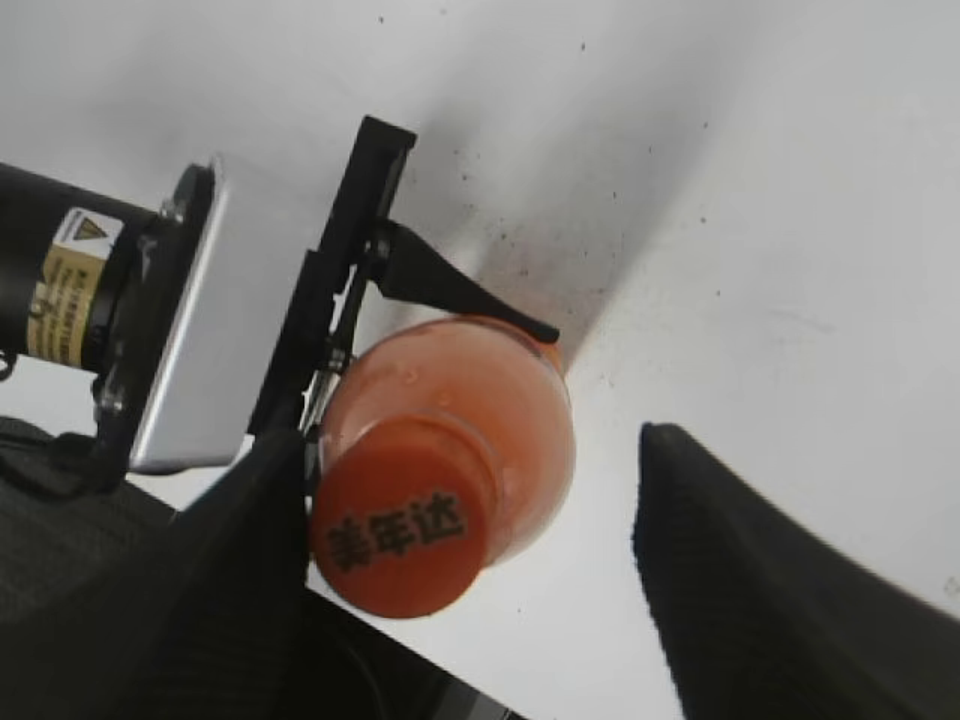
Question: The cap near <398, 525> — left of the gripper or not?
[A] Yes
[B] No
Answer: A

